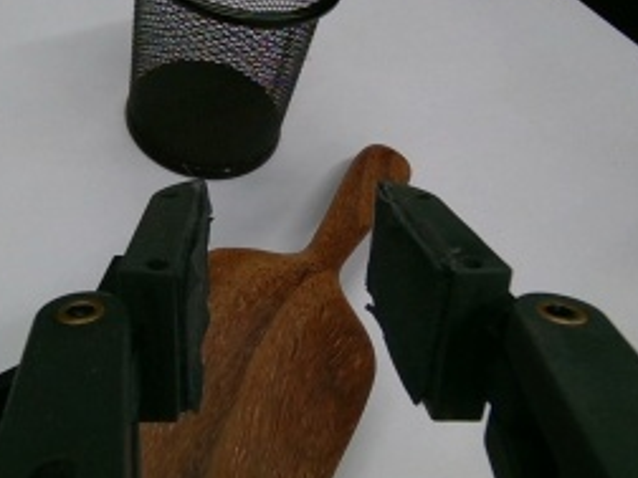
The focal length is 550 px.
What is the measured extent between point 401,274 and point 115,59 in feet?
0.858

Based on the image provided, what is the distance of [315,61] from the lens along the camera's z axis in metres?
0.347

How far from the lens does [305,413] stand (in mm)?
179

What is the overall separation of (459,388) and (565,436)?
0.027 metres

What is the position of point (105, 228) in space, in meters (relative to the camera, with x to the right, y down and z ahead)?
(-0.097, -0.005, 0.239)

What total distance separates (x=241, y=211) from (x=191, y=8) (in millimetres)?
103

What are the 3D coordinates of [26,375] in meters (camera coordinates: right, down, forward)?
(-0.033, 0.016, 0.059)

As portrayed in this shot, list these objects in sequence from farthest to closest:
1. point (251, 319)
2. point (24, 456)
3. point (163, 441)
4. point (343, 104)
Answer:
point (343, 104) → point (251, 319) → point (163, 441) → point (24, 456)

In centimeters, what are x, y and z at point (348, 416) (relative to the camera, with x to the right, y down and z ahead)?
(0.9, 6.0, 18.9)

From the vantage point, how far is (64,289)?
0.218 m

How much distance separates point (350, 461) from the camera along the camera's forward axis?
0.220m

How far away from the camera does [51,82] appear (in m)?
0.275

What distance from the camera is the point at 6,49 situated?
0.277m

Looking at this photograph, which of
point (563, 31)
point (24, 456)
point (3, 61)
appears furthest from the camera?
point (563, 31)

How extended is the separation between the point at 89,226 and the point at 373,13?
263 millimetres

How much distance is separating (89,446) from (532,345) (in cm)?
5.3

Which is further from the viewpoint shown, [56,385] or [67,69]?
[67,69]

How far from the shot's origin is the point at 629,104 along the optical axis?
427 millimetres

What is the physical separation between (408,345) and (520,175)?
27.9cm

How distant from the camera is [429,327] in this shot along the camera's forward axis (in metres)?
0.086

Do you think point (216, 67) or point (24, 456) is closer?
point (24, 456)

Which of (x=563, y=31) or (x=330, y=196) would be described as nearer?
(x=330, y=196)

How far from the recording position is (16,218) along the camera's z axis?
0.747 feet
